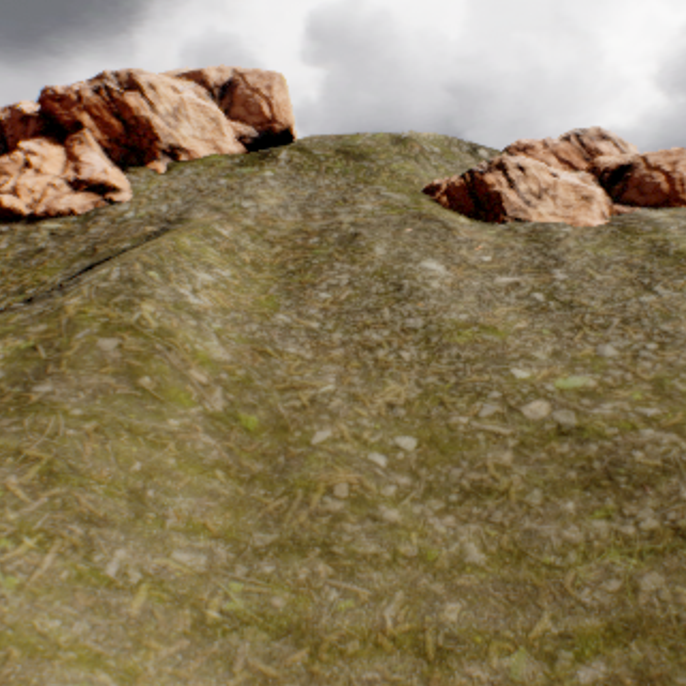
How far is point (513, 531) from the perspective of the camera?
22628mm

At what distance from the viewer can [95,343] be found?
108 ft

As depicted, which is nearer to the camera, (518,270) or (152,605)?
(152,605)

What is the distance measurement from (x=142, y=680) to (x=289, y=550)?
608cm

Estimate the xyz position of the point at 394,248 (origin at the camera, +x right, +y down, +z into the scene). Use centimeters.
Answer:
(384, -687, 4818)

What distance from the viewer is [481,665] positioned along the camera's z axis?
1816cm

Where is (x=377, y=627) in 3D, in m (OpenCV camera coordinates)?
(1.14, 7.53, 20.01)

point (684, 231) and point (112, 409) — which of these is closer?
point (112, 409)

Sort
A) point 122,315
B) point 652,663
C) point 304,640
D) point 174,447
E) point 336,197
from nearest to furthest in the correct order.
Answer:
point 652,663
point 304,640
point 174,447
point 122,315
point 336,197

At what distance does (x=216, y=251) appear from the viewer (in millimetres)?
46975

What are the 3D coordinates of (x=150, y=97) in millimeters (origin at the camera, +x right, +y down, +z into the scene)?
(-19446, -25812, 71918)

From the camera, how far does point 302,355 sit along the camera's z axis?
35.8m

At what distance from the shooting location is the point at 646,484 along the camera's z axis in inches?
899

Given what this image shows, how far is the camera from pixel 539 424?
27.7m

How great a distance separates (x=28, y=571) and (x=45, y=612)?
162 cm

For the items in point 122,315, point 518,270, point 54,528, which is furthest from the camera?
point 518,270

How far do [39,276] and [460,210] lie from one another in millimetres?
32569

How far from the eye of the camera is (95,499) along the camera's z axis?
78.6 ft

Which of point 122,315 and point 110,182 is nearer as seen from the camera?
point 122,315

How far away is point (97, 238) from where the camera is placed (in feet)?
190

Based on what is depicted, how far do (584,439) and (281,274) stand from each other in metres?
25.4

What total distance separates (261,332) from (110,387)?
9.21 meters

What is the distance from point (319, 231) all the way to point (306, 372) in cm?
2192
